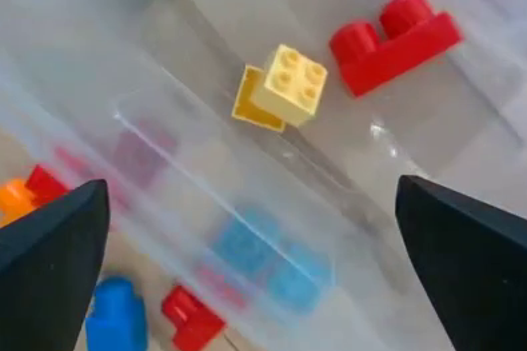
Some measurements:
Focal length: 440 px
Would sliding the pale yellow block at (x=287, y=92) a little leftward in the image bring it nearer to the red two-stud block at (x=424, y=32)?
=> No.
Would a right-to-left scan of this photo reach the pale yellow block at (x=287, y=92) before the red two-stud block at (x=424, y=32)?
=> No.
